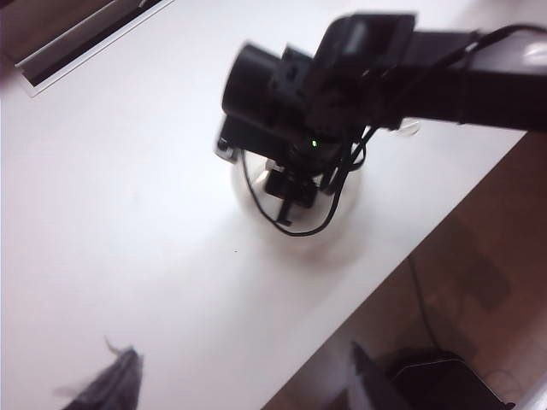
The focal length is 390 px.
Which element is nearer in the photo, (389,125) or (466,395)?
(389,125)

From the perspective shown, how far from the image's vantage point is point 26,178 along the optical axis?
54.1 centimetres

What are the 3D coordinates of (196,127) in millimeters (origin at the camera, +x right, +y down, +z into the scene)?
(-123, -114, 565)

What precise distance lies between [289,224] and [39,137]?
1.293 feet

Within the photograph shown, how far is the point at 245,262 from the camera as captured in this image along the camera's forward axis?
0.50m

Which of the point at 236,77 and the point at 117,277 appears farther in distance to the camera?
the point at 117,277

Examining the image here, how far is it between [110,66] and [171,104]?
0.402 ft

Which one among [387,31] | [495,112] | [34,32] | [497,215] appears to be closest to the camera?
[495,112]

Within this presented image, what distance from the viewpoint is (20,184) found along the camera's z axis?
53.9 centimetres

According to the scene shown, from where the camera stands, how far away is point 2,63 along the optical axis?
0.61 m

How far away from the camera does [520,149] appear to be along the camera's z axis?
1.40 m

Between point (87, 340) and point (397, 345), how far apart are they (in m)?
0.95

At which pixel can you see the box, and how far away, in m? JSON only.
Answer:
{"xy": [350, 201], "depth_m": 0.522}

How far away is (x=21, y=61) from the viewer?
2.002ft

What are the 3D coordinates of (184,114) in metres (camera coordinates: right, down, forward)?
(-0.142, -0.134, 0.573)

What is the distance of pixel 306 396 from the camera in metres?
1.12

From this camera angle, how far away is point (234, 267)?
1.621 ft

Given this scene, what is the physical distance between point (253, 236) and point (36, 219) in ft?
0.96
